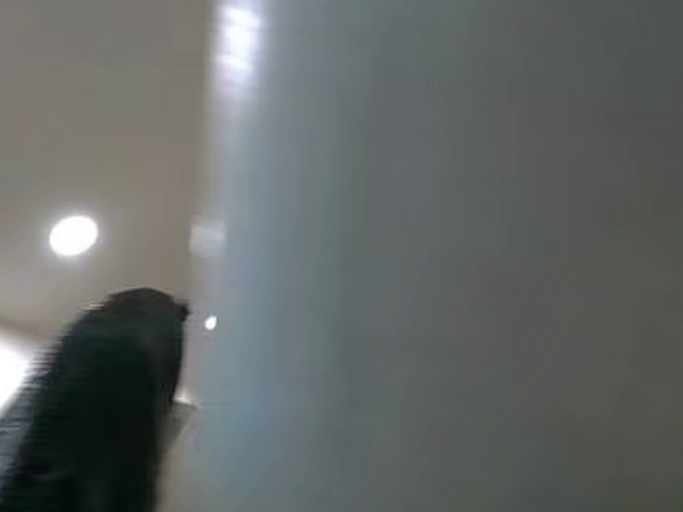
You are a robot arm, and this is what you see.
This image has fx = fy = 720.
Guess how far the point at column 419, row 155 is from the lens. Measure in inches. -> 2.1
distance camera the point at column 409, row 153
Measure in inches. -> 2.1
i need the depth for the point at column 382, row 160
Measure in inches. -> 2.1
